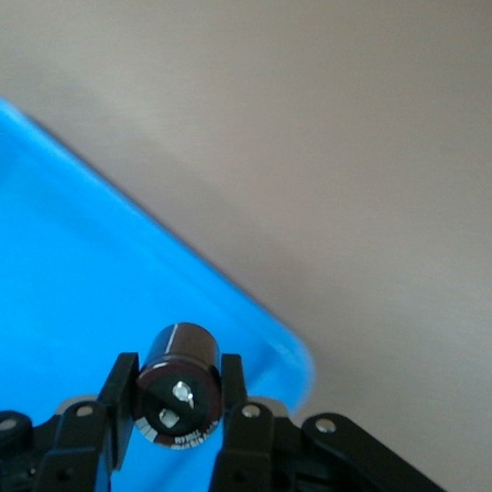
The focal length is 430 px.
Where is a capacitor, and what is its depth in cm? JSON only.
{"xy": [177, 395], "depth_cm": 13.2}
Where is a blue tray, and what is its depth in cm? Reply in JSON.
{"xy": [7, 272], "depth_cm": 34.8}
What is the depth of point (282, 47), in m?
0.320
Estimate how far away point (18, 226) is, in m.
0.345
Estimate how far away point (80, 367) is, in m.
0.350
